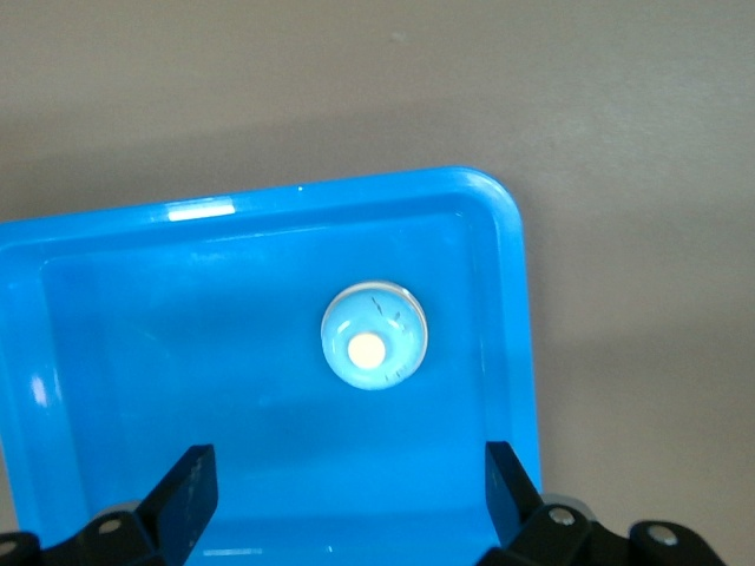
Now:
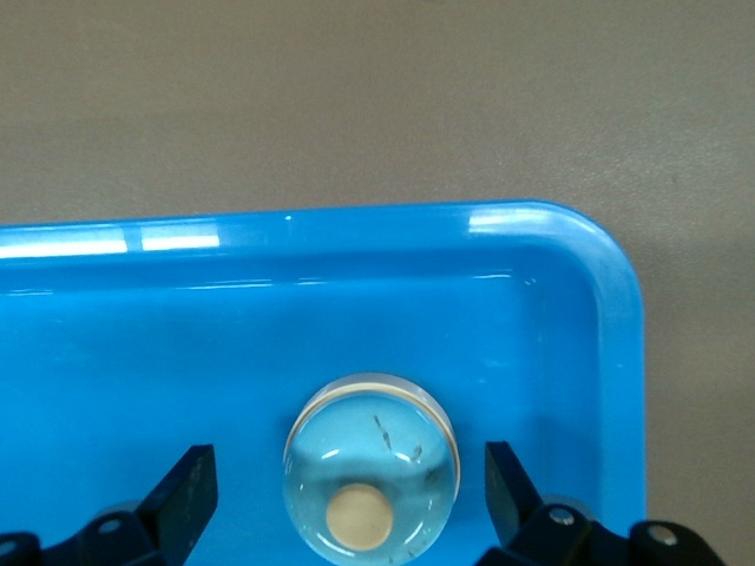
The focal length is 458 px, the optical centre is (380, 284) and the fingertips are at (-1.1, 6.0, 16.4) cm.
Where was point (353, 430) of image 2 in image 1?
[360, 306]
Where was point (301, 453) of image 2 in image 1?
[332, 320]
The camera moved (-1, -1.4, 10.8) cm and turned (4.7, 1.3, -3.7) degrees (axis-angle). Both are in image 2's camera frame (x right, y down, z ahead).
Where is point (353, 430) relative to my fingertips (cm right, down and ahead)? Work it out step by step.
Match in image 1: (360, 306)
Lens distortion: small
Without the rotation = (360, 306) rotated by (-4.7, -1.3, 3.7) degrees = (347, 342)
Shift in y = 342 - 430 = -88 px
Pixels from centre = 342 - 284 = 58 px
Depth = (focal length × move down - pixels from centre × move ahead) / shift = (458 × (-1.4) - 58 × 10.8) / (-88) = (-641.2 - 626.4) / (-88) = -1267.6 / (-88) = 14.4 cm
Right of the camera = (x - centre x) × depth / focal length = (353 - 380) × 14.4 / 458 = -0.8 cm
Down from the camera = (y - centre y) × depth / focal length = (430 - 284) × 14.4 / 458 = 4.6 cm
Offset = (right, down, depth) - fingertips = (-0.8, 4.6, 14.4) - (-1.1, 6.0, 16.4) = (0.3, -1.4, -2.0) cm
Between the fingers? maybe
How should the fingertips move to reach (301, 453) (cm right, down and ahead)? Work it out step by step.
Match in image 1: (332, 320)
Lens distortion: small
Without the rotation = (332, 320) rotated by (-4.7, -1.3, 3.7) degrees = (317, 355)
Shift in y = 355 - 453 = -98 px
Pixels from centre = 355 - 284 = 71 px
Depth = (focal length × move down - pixels from centre × move ahead) / shift = (458 × (-1.4) - 71 × 10.8) / (-98) = (-641.2 - 766.8) / (-98) = -1408 / (-98) = 14.4 cm
Right of the camera = (x - centre x) × depth / focal length = (301 - 380) × 14.4 / 458 = -2.5 cm
Down from the camera = (y - centre y) × depth / focal length = (453 - 284) × 14.4 / 458 = 5.3 cm
Offset = (right, down, depth) - fingertips = (-2.5, 5.3, 14.4) - (-1.1, 6.0, 16.4) = (-1.4, -0.7, -2.0) cm
Between the fingers? yes
